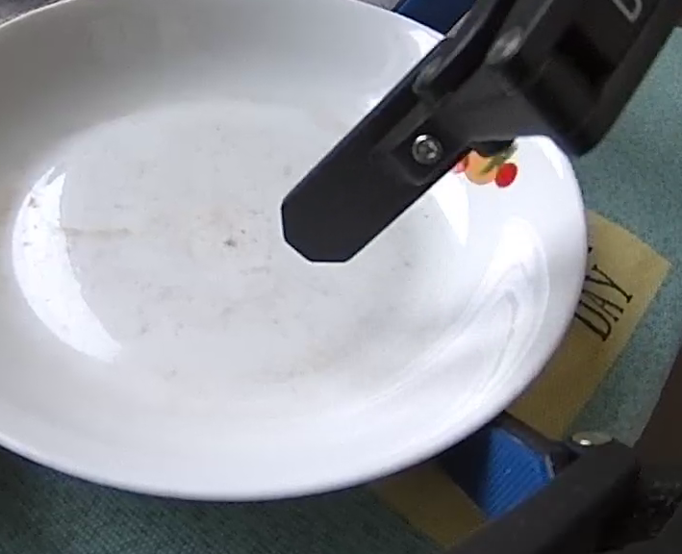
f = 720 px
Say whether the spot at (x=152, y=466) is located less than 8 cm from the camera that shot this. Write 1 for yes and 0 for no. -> 0
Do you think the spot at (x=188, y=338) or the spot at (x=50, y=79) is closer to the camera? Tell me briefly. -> It's the spot at (x=188, y=338).
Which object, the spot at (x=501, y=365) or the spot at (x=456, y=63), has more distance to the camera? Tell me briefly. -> The spot at (x=501, y=365), I'd say.
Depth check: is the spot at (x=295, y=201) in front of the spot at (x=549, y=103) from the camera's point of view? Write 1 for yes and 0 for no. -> 0
